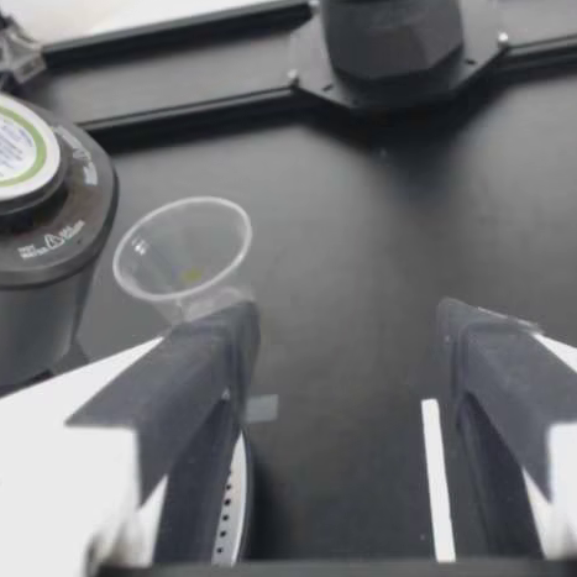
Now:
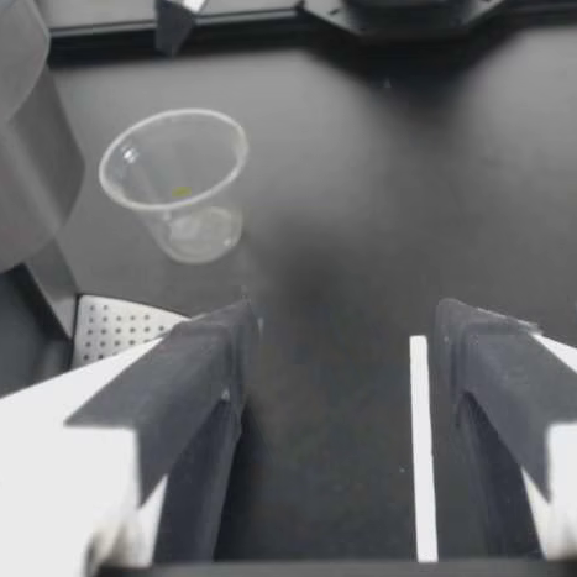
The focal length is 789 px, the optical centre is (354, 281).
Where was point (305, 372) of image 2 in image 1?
[322, 445]
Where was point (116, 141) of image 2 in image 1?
[127, 234]
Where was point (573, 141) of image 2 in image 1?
[568, 193]
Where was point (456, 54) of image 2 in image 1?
[448, 118]
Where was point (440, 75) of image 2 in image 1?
[434, 140]
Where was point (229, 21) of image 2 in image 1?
[228, 106]
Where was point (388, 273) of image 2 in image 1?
[396, 340]
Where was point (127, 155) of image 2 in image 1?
[138, 247]
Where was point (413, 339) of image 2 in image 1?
[424, 403]
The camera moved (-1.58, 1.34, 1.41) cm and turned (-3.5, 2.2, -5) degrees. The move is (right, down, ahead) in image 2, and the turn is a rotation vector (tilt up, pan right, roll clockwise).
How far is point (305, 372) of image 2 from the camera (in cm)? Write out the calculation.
In image 1: (322, 445)
Lens distortion: small
Without the rotation = (322, 445) rotated by (3.5, -2.2, 5) degrees = (280, 391)
Parallax in x = 280 − 305 = -25 px
Pixels from centre = 280 − 354 = -74 px
Depth = (focal length × move right − pixels from centre × move ahead) ÷ parallax = (789 × (-1.58) − (-74) × 1.41) ÷ (-25) = (-1246.62 − (-104.34)) ÷ (-25) = -1142.28 ÷ (-25) = 45.7 cm
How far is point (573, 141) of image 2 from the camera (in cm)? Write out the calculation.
In image 1: (568, 193)
Lens distortion: small
Without the rotation = (568, 193) rotated by (3.5, -2.2, 5) degrees = (546, 163)
Parallax in x = 546 − 573 = -27 px
Pixels from centre = 546 − 354 = 192 px
Depth = (focal length × move right − pixels from centre × move ahead) ÷ parallax = (789 × (-1.58) − 192 × 1.41) ÷ (-27) = (-1246.62 − 270.72) ÷ (-27) = -1517.34 ÷ (-27) = 56.2 cm
